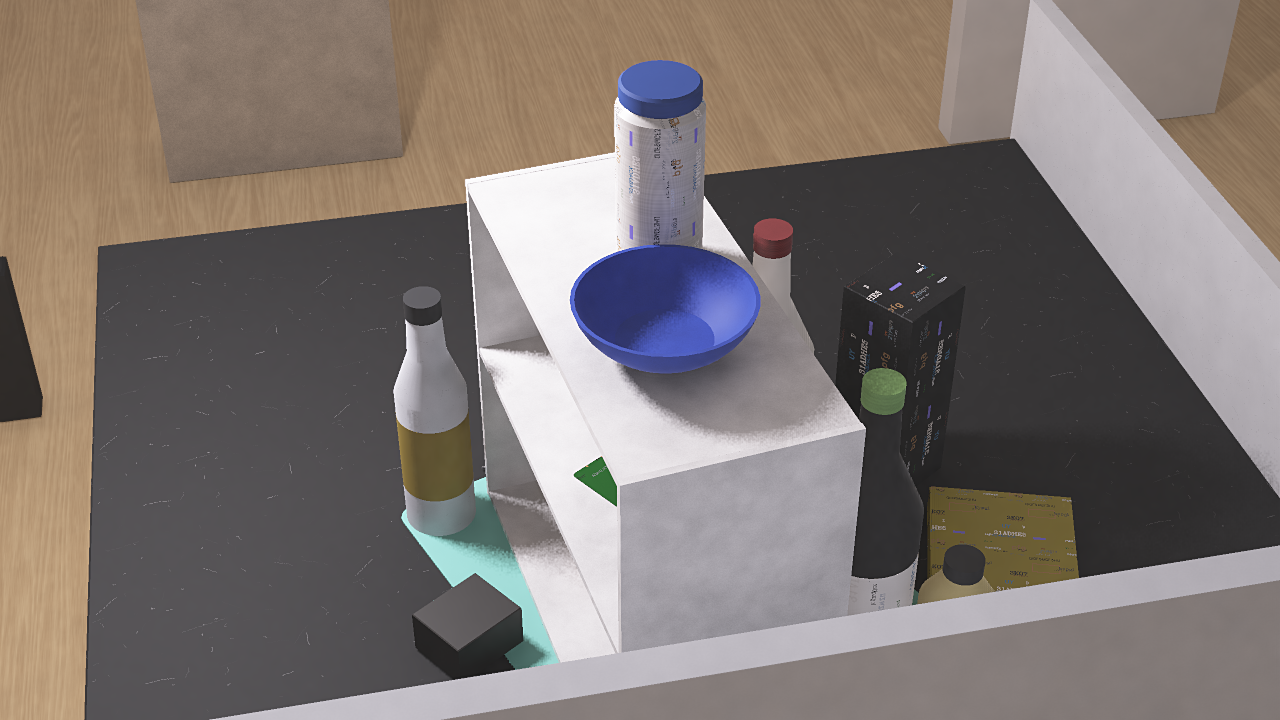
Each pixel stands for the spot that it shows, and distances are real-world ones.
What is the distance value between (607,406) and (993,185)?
0.939 m

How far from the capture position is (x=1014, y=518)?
1532 millimetres

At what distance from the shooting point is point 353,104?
309.2cm

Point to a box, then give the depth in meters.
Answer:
(907, 340), 1.472 meters

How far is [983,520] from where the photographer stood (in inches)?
60.25

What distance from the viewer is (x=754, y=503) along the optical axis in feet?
3.826

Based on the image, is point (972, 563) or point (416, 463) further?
point (416, 463)

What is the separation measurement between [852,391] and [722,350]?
0.401m

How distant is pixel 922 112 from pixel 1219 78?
0.531 m

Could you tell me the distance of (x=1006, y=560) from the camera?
1.492m

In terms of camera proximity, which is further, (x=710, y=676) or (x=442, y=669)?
(x=442, y=669)

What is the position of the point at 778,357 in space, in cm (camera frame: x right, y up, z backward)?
(9.3, 0.2, -121.9)

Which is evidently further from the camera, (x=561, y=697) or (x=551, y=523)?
(x=551, y=523)

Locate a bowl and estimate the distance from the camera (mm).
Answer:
[665,307], 1256 mm

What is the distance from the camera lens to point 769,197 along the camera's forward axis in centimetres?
197.3

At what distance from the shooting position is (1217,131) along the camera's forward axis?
325.0 cm

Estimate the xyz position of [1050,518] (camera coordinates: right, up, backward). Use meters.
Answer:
(0.348, -0.134, -1.532)

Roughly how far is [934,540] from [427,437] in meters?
0.430

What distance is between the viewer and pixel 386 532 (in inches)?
61.24
